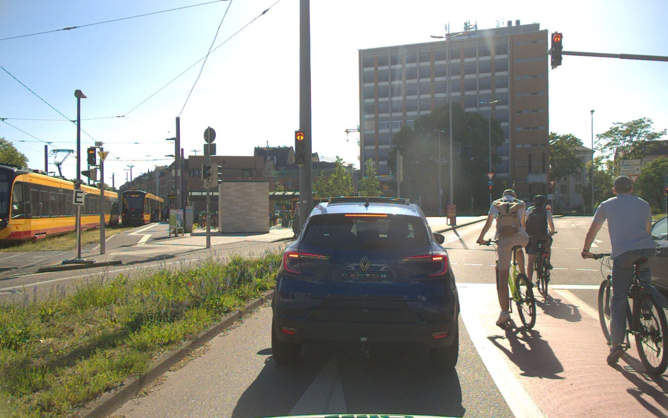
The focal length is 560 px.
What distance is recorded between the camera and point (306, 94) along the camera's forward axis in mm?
14355

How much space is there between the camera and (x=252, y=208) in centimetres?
3237

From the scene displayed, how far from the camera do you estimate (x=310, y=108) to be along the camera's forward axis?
47.4 ft

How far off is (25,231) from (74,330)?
22.1m

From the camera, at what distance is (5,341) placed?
5.38 meters

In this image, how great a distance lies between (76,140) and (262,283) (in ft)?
40.6

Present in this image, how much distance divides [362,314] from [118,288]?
14.5 feet

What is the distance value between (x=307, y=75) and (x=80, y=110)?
6705 mm

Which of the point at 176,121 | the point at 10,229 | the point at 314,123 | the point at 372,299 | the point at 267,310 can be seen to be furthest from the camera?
the point at 176,121

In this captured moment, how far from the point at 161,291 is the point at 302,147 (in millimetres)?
7023

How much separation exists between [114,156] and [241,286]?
12.4 metres

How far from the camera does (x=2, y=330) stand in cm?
558

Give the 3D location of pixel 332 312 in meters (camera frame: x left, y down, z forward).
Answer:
(0.06, 0.91, 5.00)

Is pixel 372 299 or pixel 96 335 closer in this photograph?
pixel 372 299

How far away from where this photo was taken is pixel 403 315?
16.1 feet

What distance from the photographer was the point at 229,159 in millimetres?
69321

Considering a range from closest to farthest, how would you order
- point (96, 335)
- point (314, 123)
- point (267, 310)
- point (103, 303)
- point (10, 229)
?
point (96, 335) < point (103, 303) < point (267, 310) < point (314, 123) < point (10, 229)

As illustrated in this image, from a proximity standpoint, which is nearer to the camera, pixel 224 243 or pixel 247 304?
pixel 247 304

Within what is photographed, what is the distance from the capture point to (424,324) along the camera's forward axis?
4919 mm

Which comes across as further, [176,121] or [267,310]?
[176,121]

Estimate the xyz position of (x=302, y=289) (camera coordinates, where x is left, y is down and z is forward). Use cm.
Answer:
(33, 71, 502)

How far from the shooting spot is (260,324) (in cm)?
735

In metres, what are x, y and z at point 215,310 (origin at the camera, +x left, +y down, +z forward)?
(1.58, 1.29, 7.20)
